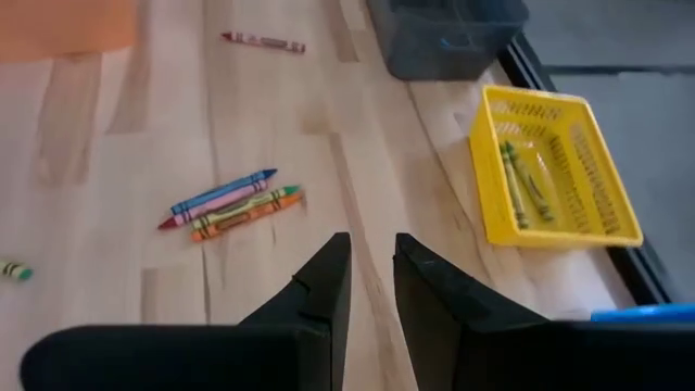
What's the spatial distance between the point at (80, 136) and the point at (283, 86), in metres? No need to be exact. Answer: approximately 0.19 metres
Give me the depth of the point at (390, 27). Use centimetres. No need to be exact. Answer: approximately 37 centimetres
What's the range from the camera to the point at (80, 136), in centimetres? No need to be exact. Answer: approximately 30 centimetres
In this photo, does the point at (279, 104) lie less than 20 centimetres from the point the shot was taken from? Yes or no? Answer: no
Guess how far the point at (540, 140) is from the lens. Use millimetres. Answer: approximately 375 millimetres
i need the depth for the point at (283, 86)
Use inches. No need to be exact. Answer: approximately 14 inches
